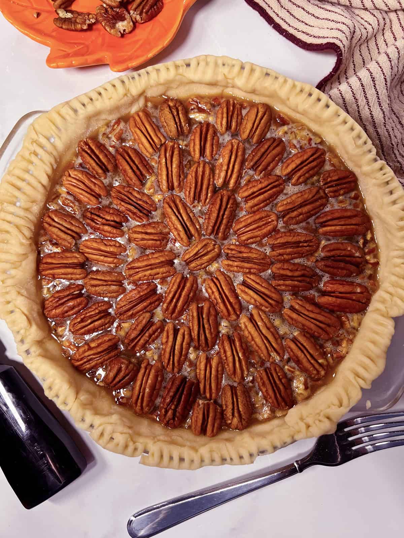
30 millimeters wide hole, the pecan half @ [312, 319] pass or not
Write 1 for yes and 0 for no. 1
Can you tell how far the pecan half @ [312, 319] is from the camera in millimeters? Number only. 389
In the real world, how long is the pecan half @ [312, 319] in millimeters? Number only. 34
